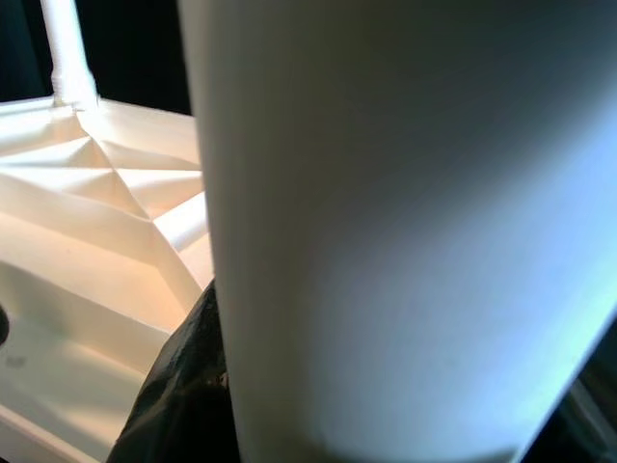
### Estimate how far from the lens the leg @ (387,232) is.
about 4.7 cm

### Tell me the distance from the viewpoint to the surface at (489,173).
about 4.4 cm

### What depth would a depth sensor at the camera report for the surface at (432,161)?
about 4.4 cm

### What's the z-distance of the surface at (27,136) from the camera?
about 32.3 cm

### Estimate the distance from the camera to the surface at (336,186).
about 4.6 cm

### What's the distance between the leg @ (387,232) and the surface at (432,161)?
about 1.0 cm

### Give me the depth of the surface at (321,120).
about 4.4 cm

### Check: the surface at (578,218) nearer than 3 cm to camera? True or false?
false

